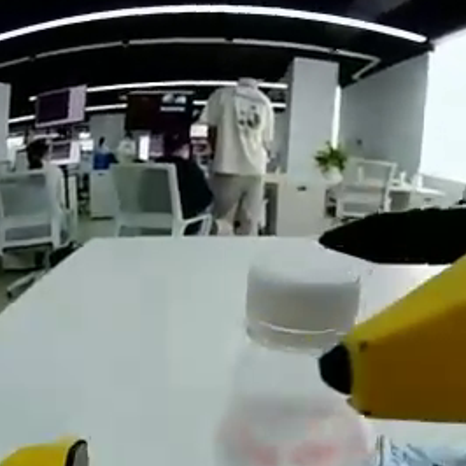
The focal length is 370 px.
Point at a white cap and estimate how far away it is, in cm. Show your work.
Location: (305, 291)
Edges: (247, 296), (358, 296)
Apparent size = 358 - 247 = 111 px
Physical size ≈ 3.0 cm
Depth = focal length × physical size / apparent size = 370 × 3.0 / 111 = 10.0 cm
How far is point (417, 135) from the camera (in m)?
4.186
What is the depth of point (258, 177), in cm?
255.5
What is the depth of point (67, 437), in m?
0.244
